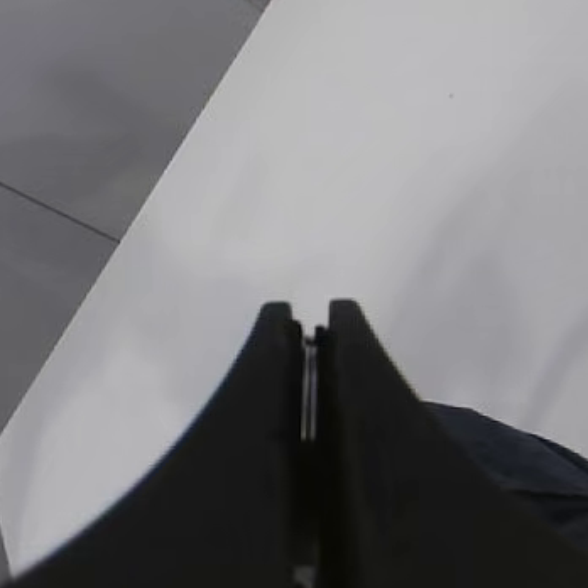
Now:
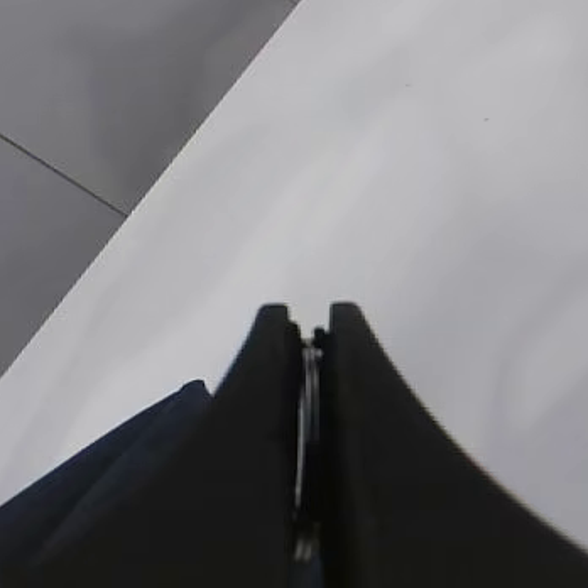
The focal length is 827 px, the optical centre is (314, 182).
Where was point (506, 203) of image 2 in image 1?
[479, 179]
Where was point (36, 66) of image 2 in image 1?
[14, 104]
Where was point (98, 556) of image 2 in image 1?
on the gripper
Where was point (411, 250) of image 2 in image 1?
[392, 238]
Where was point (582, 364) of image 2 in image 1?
[566, 328]
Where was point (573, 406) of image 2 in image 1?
[562, 371]
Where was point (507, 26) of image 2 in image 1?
[466, 5]
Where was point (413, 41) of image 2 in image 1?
[376, 32]
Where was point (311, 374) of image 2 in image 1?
on the gripper
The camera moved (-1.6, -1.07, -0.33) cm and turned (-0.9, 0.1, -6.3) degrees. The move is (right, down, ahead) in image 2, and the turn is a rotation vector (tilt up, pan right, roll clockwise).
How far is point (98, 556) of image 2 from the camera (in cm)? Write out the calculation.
Match in image 1: it moves with the camera, so can't triangulate
Estimated depth ≈ 6.3 cm
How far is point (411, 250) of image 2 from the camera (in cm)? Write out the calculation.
Match in image 1: (392, 238)
Lens distortion: small
Corrected for the turn = (392, 238) rotated by (0.9, -0.1, 6.3) degrees = (385, 233)
Disparity in x = 385 − 411 = -26 px
Pixels from centre = 385 − 314 = 71 px
Depth = (focal length × move right − pixels from centre × move ahead) / disparity = (827 × (-1.6) − 71 × (-0.33)) / (-26) = (-1323.2 − (-23.43)) / (-26) = -1299.77 / (-26) = 50.0 cm
